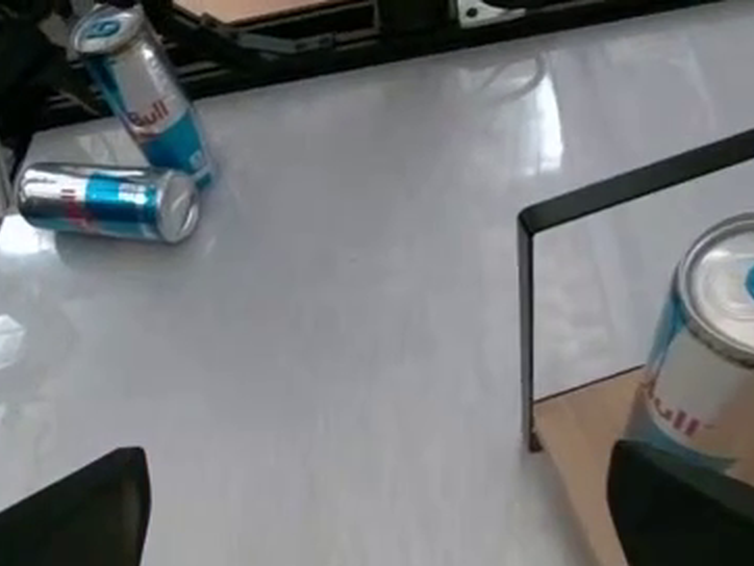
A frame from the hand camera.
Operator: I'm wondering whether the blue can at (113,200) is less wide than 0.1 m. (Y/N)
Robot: Y
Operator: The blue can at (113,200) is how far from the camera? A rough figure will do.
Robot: The z-distance from the camera to the blue can at (113,200) is 19 in.
